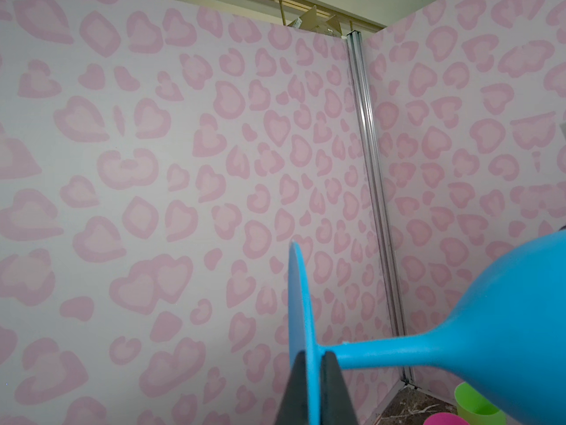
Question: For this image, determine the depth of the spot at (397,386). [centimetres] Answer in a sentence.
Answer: The depth is 85.8 cm.

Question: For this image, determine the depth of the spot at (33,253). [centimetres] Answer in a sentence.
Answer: The depth is 41.4 cm.

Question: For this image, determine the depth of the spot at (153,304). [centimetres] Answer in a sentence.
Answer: The depth is 49.5 cm.

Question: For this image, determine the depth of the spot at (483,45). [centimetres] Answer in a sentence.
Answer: The depth is 58.9 cm.

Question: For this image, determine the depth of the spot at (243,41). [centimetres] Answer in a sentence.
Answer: The depth is 61.5 cm.

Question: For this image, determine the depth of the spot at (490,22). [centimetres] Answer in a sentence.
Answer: The depth is 57.0 cm.

